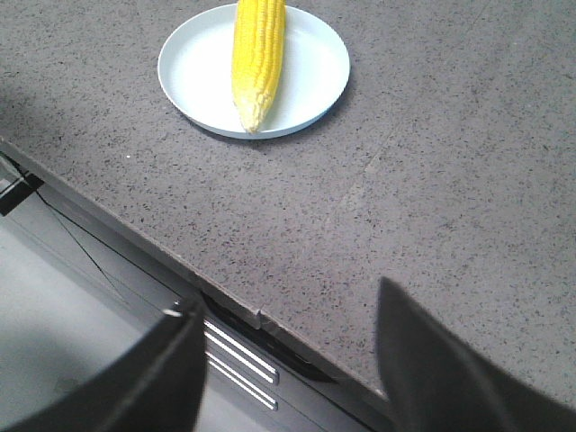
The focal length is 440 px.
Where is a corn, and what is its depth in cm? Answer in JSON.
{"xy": [261, 18], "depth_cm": 41.3}
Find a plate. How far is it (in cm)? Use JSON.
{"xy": [194, 60], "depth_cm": 45.1}
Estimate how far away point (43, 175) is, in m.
0.397
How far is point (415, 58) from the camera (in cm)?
46.8
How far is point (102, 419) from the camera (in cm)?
6.5
